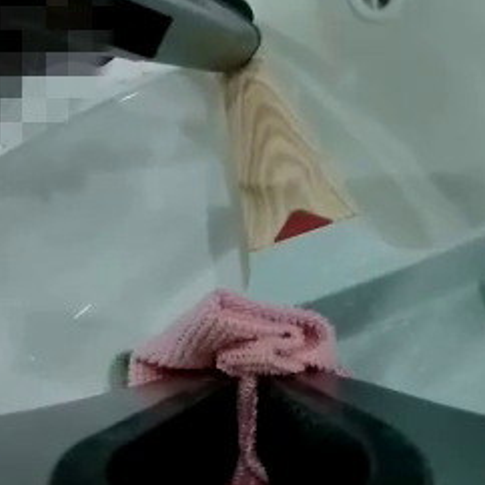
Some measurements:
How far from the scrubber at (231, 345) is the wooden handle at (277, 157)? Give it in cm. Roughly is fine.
7cm
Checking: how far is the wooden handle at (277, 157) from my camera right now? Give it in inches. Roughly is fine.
4in
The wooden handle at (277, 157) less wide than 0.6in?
No
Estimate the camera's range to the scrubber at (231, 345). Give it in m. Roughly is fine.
0.10m
